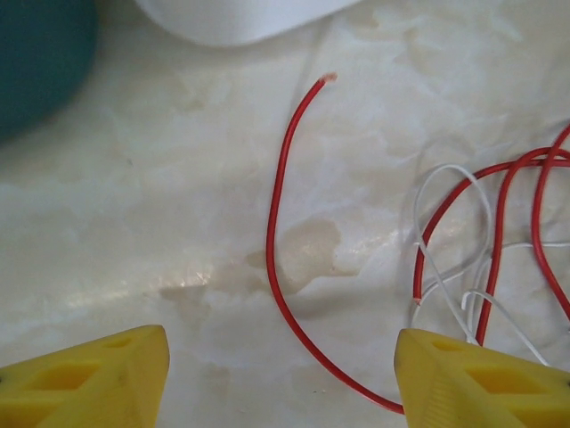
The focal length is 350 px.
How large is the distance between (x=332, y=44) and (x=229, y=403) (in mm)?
156

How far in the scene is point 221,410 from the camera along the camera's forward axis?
0.136m

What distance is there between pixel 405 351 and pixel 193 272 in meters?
0.085

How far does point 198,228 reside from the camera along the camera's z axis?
0.141m

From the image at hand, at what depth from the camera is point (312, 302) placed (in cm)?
14.3

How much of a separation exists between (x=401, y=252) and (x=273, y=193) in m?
0.060

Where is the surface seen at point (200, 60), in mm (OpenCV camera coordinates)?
(-33, -66, 148)

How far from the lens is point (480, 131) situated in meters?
0.157

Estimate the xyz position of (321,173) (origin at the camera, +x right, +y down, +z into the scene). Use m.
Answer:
(0.018, -0.018, 0.148)

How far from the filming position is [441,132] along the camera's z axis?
15.5 centimetres

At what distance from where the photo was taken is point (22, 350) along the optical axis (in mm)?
131

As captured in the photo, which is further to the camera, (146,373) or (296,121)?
(296,121)

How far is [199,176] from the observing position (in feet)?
0.470

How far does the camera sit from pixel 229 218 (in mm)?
143

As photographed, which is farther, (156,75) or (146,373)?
(156,75)

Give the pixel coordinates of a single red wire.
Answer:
(271, 258)

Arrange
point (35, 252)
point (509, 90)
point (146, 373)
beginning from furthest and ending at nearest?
1. point (509, 90)
2. point (35, 252)
3. point (146, 373)

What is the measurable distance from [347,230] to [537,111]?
4.20 inches
